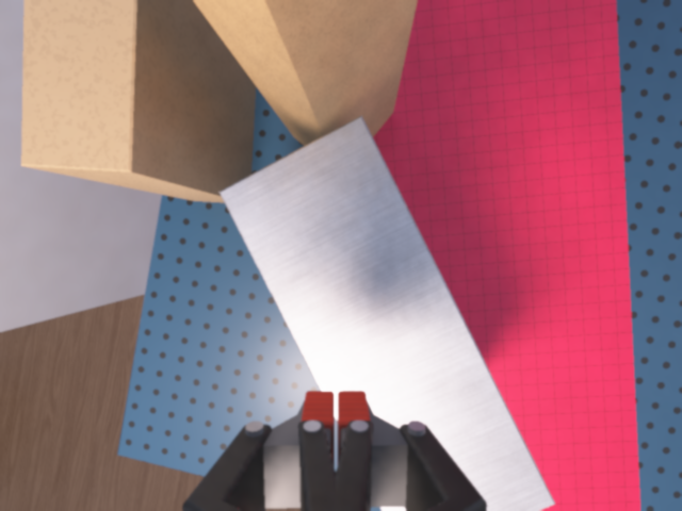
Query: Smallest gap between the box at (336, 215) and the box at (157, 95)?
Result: 3.0cm
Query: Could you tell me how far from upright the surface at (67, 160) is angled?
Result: 90°
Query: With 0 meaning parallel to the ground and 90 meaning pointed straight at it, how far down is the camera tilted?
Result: 85°
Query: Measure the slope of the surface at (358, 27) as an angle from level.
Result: 90°
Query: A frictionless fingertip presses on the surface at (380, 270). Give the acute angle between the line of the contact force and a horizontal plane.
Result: 90°
